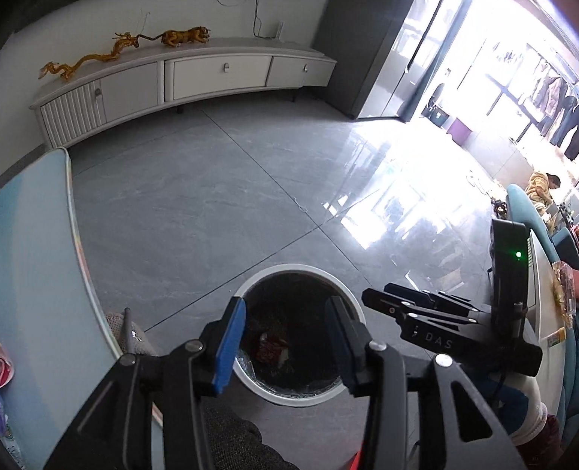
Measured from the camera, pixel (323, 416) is 47.8 cm away.
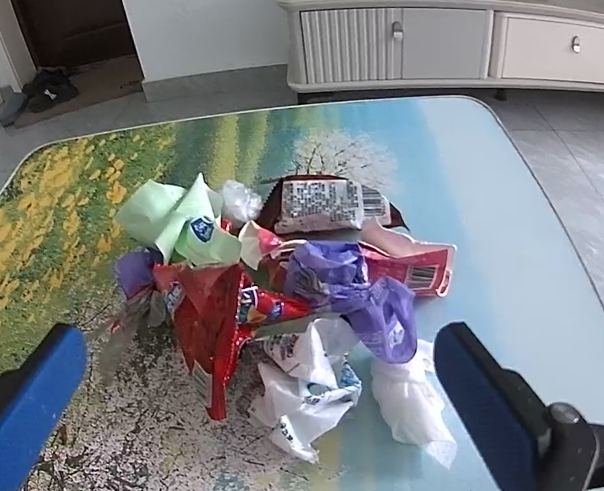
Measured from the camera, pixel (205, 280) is 18.4 cm away.
